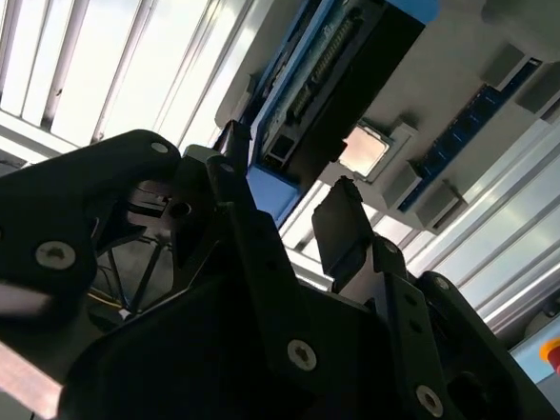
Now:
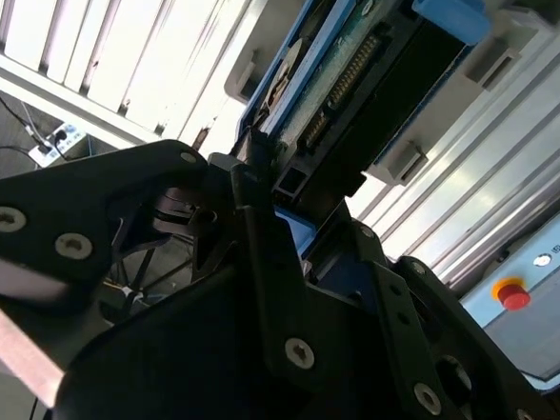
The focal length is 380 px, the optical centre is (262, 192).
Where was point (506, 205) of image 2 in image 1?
[557, 250]
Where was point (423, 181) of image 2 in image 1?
[458, 224]
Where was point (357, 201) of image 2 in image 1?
hidden
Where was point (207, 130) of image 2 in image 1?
hidden
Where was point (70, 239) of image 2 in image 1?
on the gripper
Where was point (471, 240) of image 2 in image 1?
[513, 289]
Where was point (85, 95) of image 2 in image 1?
[48, 130]
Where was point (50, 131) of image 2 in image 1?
hidden
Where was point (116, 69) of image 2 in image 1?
[84, 97]
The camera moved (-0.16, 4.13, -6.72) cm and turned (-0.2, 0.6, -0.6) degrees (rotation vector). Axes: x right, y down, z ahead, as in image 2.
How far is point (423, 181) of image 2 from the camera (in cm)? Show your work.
Same point in image 1: (458, 224)
Lens distortion: small
Without the rotation = (458, 224) rotated by (0.2, -0.6, 0.6) degrees = (453, 225)
Disparity in y = 225 - 181 = 44 px
Pixels from centre = 225 - 192 = 33 px
Depth = (focal length · move down - pixels from centre · move ahead) / disparity = (380 · 4.13 - 33 · (-6.72)) / 44 = (1569.4 - (-221.76)) / 44 = 1791.16 / 44 = 40.7 cm
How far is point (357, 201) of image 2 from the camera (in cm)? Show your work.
Same point in image 1: hidden, so can't triangulate
Depth by eye ≈ 42.0 cm
